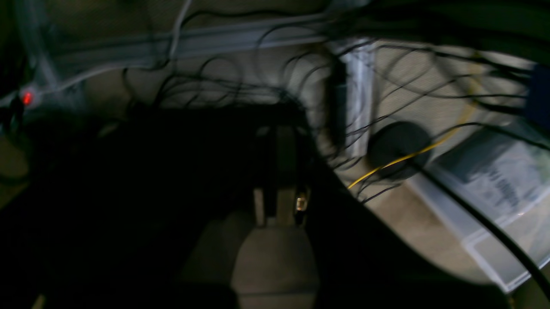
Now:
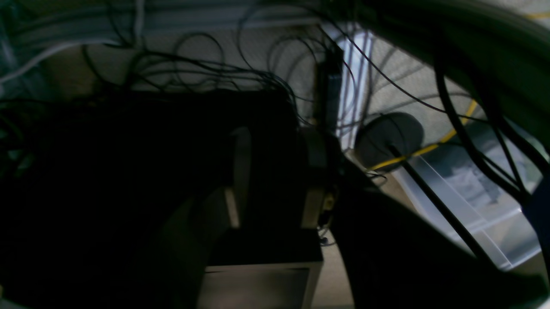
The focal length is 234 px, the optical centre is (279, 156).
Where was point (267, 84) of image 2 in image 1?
[279, 98]
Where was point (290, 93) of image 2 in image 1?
[300, 105]
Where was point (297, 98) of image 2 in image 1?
[308, 110]
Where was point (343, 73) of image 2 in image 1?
[348, 83]
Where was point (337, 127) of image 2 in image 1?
[346, 135]
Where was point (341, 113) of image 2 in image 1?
[349, 122]
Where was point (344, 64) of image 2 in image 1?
[348, 75]
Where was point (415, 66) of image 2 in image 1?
[415, 76]
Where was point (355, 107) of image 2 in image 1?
[363, 116]
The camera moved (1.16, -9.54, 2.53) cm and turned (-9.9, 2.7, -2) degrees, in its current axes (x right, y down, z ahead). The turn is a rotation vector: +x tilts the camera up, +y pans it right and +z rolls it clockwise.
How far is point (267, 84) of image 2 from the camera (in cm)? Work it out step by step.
Same point in image 1: (279, 98)
Lens distortion: small
Without the rotation = (279, 98) rotated by (9.9, -2.7, 2) degrees = (270, 52)
Parallax in y = 52 - 84 = -32 px
Pixels from centre = 52 - 156 = -104 px
Depth = (focal length * move down - pixels from centre * move ahead) / parallax = (234 * (-9.54) - (-104) * 2.53) / (-32) = (-2232.36 - (-263.12)) / (-32) = -1969.24 / (-32) = 61.5 cm
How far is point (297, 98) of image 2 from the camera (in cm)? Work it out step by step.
Same point in image 1: (308, 110)
Lens distortion: small
Without the rotation = (308, 110) rotated by (9.9, -2.7, 2) degrees = (300, 67)
Parallax in y = 67 - 98 = -31 px
Pixels from centre = 67 - 156 = -89 px
Depth = (focal length * move down - pixels from centre * move ahead) / parallax = (234 * (-9.54) - (-89) * 2.53) / (-31) = (-2232.36 - (-225.17)) / (-31) = -2007.19 / (-31) = 64.7 cm
